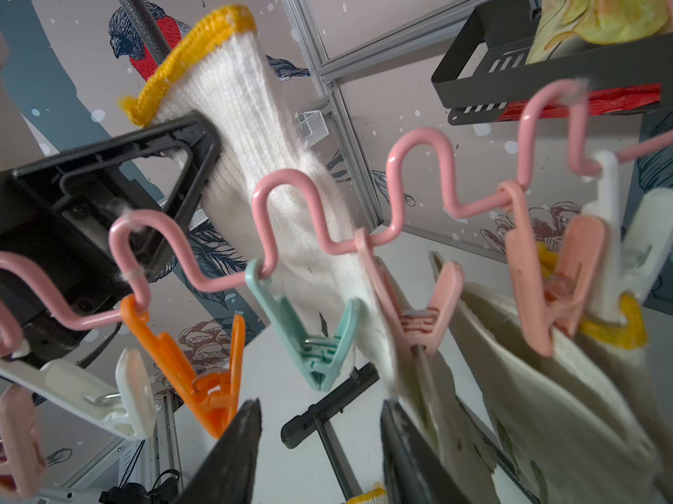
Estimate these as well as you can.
Farther one, pixel (x=344, y=25) or pixel (x=62, y=60)? Reply in plain English. Given pixel (x=344, y=25) and pixel (x=62, y=60), the farther one from the lens is pixel (x=344, y=25).
Looking at this photo, what's the depth of pixel (x=382, y=479)? Roughly is fine. Reply in plain English. In camera coordinates, pixel (x=382, y=479) has a depth of 40 centimeters.
quick q: pixel (x=240, y=452) under 16 centimeters from the cam? yes
Could you tell me how far apart pixel (x=194, y=466) and pixel (x=344, y=25) really are? Roughly is fine. Reply in plain English. The estimated distance from pixel (x=344, y=25) to pixel (x=194, y=466) is 87 centimeters.
Camera-to-pixel (x=202, y=330) range? Roughly is fine. Reply in plain English. The estimated depth of pixel (x=202, y=330) from the camera is 71 centimeters.
Find which of pixel (x=194, y=466) and pixel (x=607, y=34) lies farther from the camera. Reply in plain English. Of pixel (x=194, y=466) and pixel (x=607, y=34), the camera is farther from pixel (x=194, y=466).
Estimate the distance that separates pixel (x=240, y=452) and pixel (x=202, y=330). Roughly is fine. Reply in plain English. The distance separating pixel (x=240, y=452) and pixel (x=202, y=330) is roughly 72 centimeters.
